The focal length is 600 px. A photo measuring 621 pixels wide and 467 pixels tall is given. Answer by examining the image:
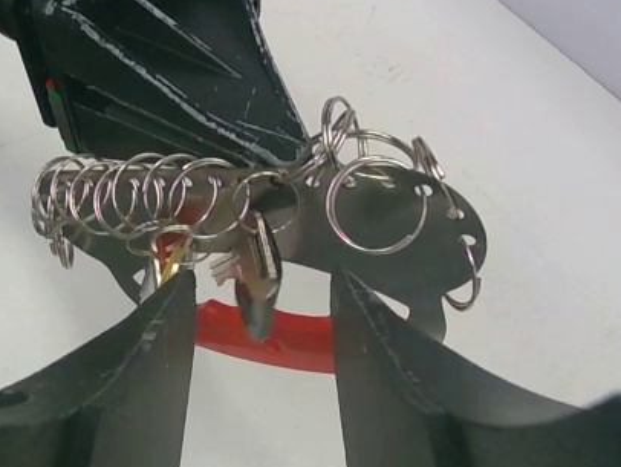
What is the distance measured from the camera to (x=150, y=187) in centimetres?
17.7

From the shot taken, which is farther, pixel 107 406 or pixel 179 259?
pixel 179 259

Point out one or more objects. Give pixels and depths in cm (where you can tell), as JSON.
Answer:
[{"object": "keys", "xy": [263, 274], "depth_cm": 16.3}, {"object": "keyring", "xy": [389, 201]}]

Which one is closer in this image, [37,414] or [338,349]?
[37,414]

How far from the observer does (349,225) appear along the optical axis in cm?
16.2

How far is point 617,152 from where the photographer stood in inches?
24.80

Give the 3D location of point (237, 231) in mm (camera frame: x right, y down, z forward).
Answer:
(-21, -1, 167)

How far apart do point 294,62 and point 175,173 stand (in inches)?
18.23

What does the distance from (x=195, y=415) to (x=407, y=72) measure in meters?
0.42

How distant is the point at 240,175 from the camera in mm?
165

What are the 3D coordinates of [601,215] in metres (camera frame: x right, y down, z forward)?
(0.269, -0.017, 0.570)

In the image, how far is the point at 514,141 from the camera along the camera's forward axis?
0.61m

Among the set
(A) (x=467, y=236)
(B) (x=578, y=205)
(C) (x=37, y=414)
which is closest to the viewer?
(C) (x=37, y=414)

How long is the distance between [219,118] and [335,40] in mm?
520

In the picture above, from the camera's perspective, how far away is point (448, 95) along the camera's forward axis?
0.63m

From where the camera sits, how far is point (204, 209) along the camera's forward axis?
6.75 inches

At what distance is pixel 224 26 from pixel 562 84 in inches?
23.43

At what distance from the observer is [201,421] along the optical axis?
0.38 m
